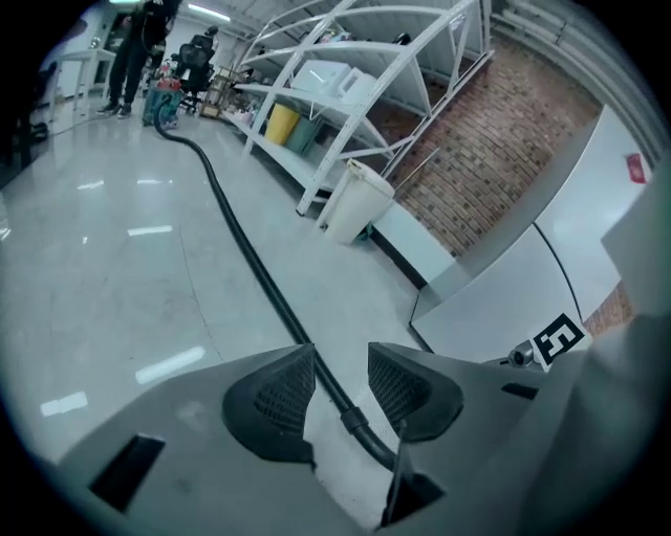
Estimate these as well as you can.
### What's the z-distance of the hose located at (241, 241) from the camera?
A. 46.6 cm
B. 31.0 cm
A. 46.6 cm

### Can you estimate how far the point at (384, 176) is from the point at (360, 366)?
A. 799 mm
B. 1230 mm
B. 1230 mm

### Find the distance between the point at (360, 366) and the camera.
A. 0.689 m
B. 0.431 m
B. 0.431 m

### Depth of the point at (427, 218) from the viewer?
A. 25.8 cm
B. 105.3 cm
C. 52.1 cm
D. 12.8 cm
B. 105.3 cm

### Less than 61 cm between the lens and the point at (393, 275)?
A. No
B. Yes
A. No

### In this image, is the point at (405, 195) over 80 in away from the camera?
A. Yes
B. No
B. No

